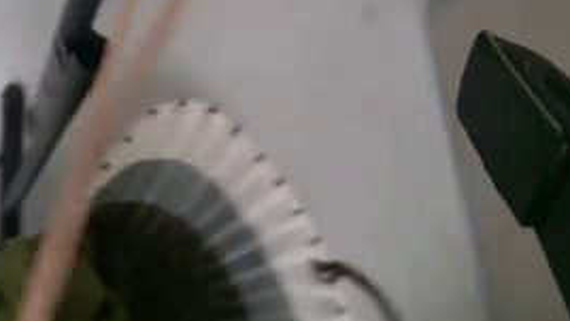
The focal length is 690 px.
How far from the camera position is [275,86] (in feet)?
4.26

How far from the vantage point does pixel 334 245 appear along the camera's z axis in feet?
4.22

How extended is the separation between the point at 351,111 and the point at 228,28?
0.29m

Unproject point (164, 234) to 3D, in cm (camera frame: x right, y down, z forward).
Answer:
(-18.4, 11.2, 104.6)

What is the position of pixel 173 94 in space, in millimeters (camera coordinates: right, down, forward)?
(-199, -117, 1204)

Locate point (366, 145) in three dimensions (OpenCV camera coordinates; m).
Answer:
(0.149, -0.032, 1.356)

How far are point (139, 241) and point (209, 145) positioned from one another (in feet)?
1.03

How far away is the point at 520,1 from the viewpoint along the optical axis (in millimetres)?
1293

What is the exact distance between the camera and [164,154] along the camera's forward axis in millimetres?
829

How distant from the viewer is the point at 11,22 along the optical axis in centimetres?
109.9

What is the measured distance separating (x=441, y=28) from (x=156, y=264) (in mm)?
764

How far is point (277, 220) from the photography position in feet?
2.69

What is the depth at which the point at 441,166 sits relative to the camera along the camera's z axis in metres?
1.42

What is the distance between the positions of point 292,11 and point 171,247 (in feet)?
1.79

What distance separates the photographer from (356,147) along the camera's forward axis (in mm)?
1346

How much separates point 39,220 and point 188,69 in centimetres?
37.8

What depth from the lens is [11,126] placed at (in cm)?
104.7

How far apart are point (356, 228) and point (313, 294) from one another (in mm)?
501
